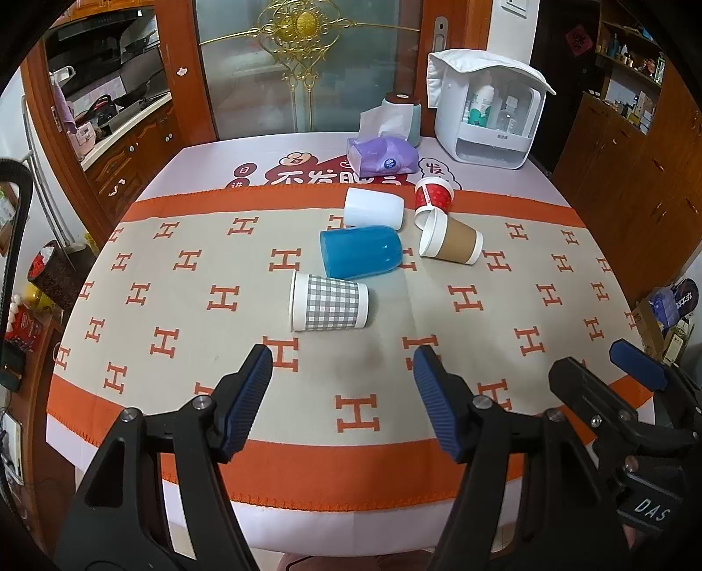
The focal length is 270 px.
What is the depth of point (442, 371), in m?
0.098
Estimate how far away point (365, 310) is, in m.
0.309
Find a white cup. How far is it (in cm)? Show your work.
Location: (373, 208)
Edges: (344, 206), (404, 211)
Size in the image = sqrt((404 - 344)^2 + (211 - 206)^2) = 60 px
Real size: about 9.5 cm
Depth = focal length * real size / size in the image = 270 * 9.5 / 60 = 42.8 cm
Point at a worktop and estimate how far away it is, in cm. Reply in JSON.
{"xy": [246, 145], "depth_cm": 67.2}
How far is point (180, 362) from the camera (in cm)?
30.4
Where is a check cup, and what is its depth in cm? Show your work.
Location: (329, 301)
Edges: (290, 301), (369, 307)
Size in the image = sqrt((369 - 290)^2 + (307 - 301)^2) = 79 px
Real size: about 8.9 cm
Depth = focal length * real size / size in the image = 270 * 8.9 / 79 = 30.4 cm
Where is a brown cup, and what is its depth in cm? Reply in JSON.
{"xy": [452, 242], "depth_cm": 37.2}
